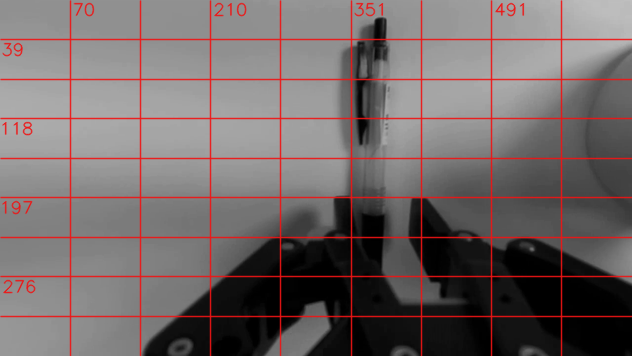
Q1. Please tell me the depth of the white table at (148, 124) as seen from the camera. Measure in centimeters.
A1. About 17.8 centimetres.

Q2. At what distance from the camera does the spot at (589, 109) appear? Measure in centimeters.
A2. About 17.9 centimetres.

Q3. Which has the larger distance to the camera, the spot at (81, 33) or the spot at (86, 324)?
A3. The spot at (86, 324).

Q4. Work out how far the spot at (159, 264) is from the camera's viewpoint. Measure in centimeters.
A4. About 19.2 centimetres.

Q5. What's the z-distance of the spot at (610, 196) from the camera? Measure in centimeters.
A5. About 18.7 centimetres.

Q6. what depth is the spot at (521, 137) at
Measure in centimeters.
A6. About 18.2 centimetres.

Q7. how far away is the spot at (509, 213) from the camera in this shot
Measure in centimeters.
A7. About 18.9 centimetres.

